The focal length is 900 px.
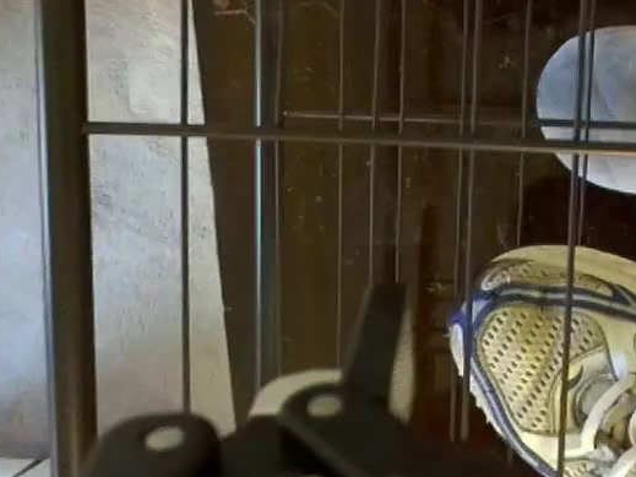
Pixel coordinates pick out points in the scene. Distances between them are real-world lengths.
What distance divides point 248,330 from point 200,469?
1.696ft

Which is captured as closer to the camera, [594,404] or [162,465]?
[162,465]

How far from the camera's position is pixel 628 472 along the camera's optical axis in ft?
1.176

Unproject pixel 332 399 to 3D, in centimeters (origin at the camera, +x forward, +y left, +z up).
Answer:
(11.7, -0.2, -2.0)

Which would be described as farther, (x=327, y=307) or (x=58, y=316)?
(x=327, y=307)

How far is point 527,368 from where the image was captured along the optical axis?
37.8cm

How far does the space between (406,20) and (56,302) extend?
1.110 feet

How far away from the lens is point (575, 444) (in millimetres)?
379

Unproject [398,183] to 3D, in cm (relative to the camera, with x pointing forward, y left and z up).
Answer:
(59.0, -5.4, 3.6)

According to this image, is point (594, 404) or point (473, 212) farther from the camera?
point (473, 212)

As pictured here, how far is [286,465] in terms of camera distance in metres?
0.115

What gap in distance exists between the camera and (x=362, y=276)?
1.999 feet

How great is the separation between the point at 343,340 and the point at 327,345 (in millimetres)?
12

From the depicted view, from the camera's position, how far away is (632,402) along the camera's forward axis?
1.179 feet

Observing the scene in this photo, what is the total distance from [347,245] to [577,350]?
25.5 centimetres

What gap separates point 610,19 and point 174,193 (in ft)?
3.436

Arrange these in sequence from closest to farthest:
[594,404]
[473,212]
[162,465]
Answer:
[162,465]
[594,404]
[473,212]

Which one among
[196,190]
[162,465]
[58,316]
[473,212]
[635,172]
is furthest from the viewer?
[196,190]

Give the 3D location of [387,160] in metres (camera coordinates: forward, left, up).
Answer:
(0.589, -0.046, 0.051)

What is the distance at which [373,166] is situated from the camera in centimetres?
58.8

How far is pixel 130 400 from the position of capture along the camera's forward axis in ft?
5.175

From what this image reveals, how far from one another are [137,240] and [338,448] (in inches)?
56.81

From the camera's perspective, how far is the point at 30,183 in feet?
5.125
